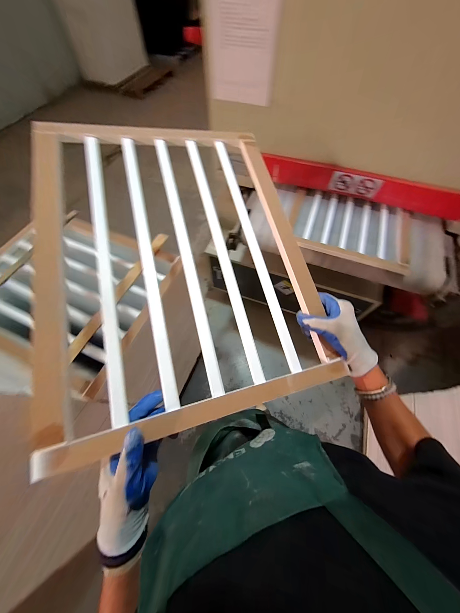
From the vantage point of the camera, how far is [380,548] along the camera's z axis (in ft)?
0.525

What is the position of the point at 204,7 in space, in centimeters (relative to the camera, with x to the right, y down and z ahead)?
(-7.6, -89.4, 62.9)

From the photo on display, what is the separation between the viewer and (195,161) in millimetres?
478

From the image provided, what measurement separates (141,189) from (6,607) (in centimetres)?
101.4

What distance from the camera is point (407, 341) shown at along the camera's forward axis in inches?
60.27

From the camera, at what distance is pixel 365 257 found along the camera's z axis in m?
0.790

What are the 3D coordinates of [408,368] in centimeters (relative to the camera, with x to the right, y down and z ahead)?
(135.5, 47.1, 160.2)

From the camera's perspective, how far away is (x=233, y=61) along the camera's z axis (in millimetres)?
726

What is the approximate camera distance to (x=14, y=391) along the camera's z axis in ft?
1.070

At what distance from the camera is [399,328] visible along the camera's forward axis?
1.515 meters

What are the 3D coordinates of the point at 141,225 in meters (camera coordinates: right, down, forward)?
(-0.163, -0.149, 0.386)

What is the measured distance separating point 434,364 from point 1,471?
7.533 feet

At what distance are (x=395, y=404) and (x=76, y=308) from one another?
0.784 metres

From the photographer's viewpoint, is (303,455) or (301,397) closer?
(303,455)

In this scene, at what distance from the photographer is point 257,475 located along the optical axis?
0.876 feet

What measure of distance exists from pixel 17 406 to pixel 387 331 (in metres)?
1.947

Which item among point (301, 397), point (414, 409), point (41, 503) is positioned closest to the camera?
point (41, 503)

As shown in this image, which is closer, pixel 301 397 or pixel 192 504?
pixel 192 504

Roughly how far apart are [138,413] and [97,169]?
45.2 cm

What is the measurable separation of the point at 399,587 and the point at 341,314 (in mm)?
295

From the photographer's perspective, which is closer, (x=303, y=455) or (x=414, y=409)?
(x=303, y=455)

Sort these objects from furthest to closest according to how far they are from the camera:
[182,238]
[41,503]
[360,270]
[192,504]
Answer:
[360,270] → [41,503] → [182,238] → [192,504]

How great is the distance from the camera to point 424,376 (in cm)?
160.7
